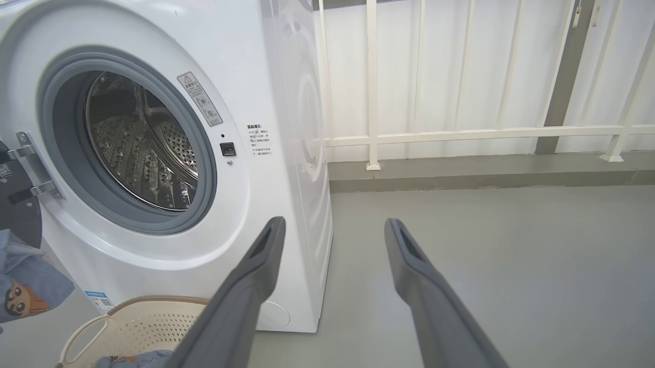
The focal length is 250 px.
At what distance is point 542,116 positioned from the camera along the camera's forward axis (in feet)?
3.330

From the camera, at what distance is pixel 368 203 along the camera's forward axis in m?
1.059

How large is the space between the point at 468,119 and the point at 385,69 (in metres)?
0.416

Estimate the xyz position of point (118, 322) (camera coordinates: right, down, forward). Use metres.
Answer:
(-0.431, 0.292, 0.509)

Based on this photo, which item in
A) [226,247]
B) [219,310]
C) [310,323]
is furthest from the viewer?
[310,323]

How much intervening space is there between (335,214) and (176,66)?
75.4 cm

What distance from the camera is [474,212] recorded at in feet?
3.038

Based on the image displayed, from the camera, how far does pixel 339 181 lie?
1116mm

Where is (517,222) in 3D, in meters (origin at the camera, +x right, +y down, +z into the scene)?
(0.652, 0.133, 0.845)

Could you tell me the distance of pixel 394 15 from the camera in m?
0.928

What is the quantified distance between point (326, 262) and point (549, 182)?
100.5cm

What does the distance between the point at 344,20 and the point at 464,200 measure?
843mm

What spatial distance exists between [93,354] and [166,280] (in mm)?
182

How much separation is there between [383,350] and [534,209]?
788 millimetres

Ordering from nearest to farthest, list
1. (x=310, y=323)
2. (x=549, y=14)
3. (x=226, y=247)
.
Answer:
(x=226, y=247) < (x=310, y=323) < (x=549, y=14)

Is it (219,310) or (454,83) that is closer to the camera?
(219,310)

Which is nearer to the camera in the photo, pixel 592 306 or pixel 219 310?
pixel 219 310

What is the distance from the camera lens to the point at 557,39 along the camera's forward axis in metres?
0.904

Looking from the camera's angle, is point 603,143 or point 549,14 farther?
point 603,143

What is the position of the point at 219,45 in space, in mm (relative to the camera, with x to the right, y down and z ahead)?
(-130, -169, 307)

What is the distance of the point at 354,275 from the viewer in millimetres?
708

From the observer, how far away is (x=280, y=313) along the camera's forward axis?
0.513m

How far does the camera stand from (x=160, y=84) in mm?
349
